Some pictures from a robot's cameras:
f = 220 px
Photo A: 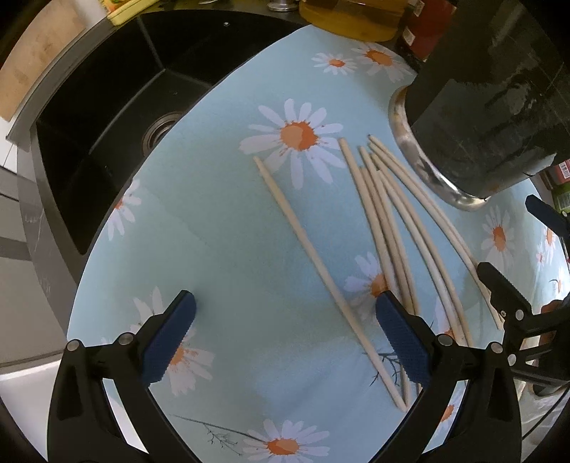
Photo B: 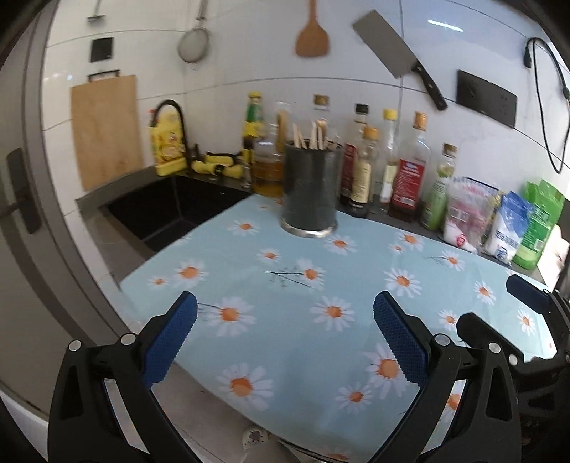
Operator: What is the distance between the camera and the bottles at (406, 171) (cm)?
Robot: approx. 41.9cm
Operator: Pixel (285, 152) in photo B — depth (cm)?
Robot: approx. 36.3cm
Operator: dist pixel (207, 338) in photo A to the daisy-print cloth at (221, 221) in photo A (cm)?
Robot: approx. 6.8cm
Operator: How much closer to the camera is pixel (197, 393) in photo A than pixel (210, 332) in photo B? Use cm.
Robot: 13.1cm
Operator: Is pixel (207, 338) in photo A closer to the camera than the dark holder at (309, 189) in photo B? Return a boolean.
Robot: true
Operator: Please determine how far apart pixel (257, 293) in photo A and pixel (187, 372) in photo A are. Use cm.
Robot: approx. 7.0cm
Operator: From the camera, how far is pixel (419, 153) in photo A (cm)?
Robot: approx. 12.0cm
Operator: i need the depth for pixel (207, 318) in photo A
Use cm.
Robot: approx. 11.0cm
